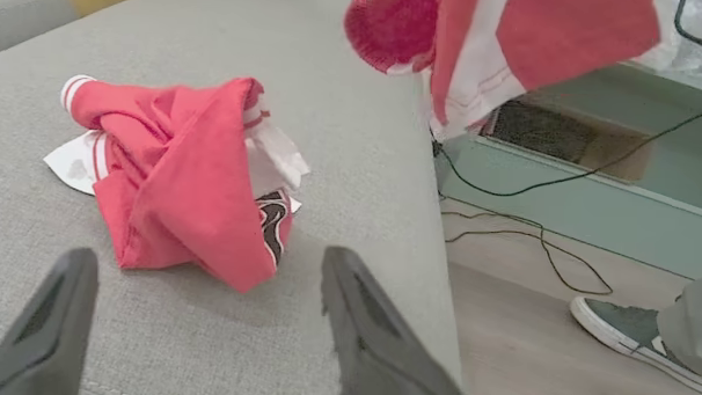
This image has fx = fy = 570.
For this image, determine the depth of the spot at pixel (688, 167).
148.9 centimeters

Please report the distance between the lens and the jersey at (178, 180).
29.5 centimeters

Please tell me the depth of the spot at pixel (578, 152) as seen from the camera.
149.9 centimeters

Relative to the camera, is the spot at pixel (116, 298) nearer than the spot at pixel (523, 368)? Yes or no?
yes

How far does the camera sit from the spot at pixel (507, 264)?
129.1 centimeters

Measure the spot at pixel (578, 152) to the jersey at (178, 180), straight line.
135.9 centimeters

